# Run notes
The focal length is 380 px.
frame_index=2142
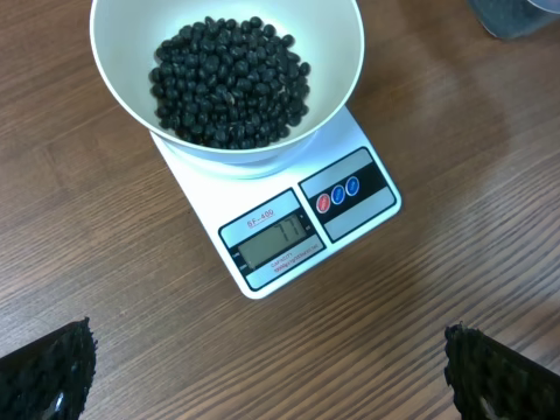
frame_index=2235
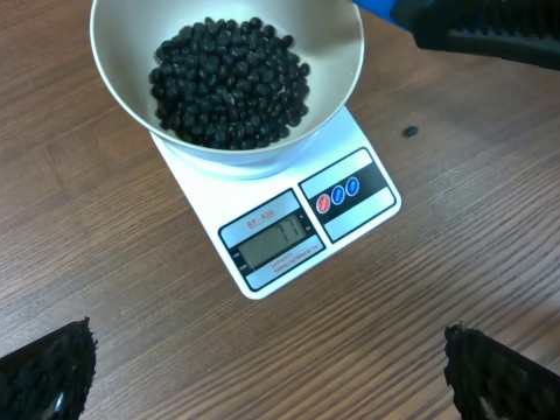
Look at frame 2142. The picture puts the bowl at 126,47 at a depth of 10in.
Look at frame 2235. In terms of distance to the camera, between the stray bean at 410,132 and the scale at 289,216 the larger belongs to the stray bean.
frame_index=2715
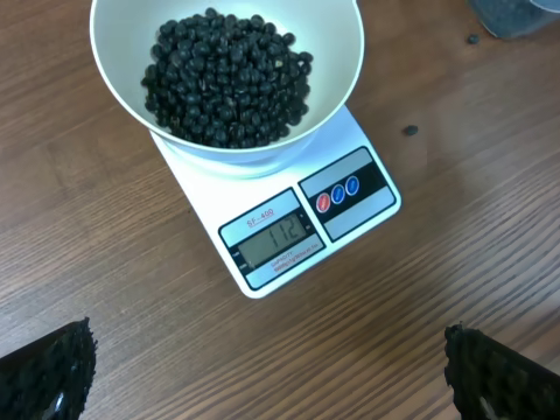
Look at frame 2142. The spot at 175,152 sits 11in from the camera.
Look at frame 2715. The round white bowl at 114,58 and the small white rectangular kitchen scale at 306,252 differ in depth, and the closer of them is the round white bowl.
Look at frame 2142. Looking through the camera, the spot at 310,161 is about 12in away.
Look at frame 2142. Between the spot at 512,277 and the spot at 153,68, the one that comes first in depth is the spot at 153,68.
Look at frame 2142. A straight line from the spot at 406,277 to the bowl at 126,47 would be 11in long.
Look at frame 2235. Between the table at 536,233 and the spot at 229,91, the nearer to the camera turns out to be the spot at 229,91.
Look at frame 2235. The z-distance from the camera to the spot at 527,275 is 13in.
